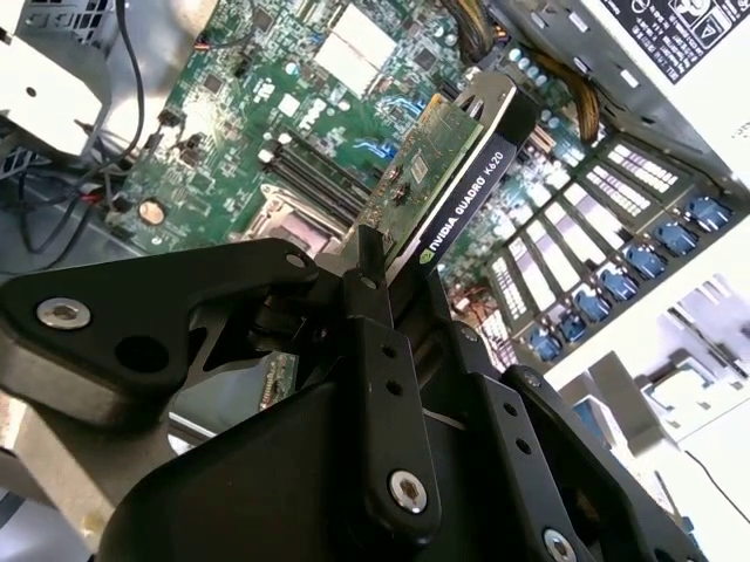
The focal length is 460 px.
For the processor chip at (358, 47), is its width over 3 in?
Nope
